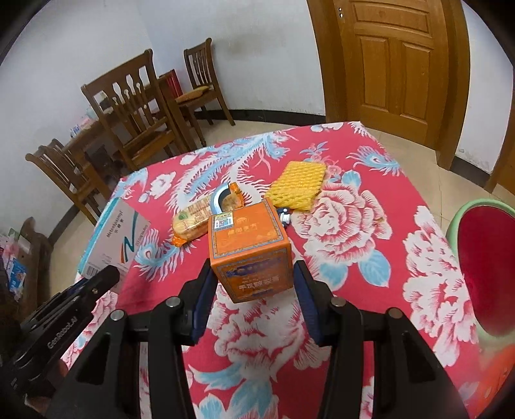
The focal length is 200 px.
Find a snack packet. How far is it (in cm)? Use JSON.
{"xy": [190, 221], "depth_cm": 22.8}
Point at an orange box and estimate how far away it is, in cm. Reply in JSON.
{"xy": [249, 245], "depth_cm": 10.5}
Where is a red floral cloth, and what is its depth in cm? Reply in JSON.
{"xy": [370, 239], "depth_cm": 17.9}
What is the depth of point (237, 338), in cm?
14.9
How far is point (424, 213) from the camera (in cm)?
17.4
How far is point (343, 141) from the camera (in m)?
0.30
